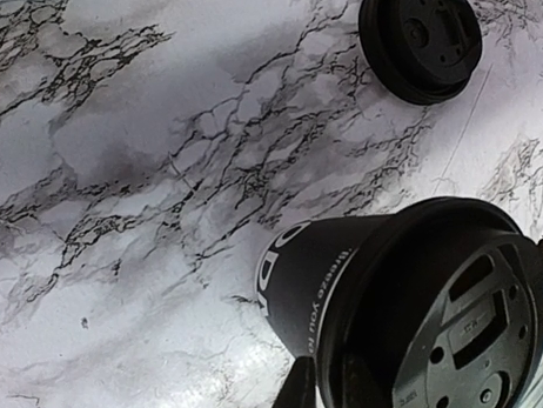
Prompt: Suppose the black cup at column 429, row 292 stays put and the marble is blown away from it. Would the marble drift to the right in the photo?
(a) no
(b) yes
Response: (a) no

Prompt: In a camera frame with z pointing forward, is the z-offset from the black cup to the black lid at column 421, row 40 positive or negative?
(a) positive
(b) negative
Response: (a) positive

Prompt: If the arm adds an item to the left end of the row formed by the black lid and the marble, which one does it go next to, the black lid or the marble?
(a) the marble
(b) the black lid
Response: (a) the marble

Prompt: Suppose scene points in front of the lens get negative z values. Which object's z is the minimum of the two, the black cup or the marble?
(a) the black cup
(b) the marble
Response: (b) the marble

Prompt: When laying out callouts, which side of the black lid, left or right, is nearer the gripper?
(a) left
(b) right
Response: (a) left

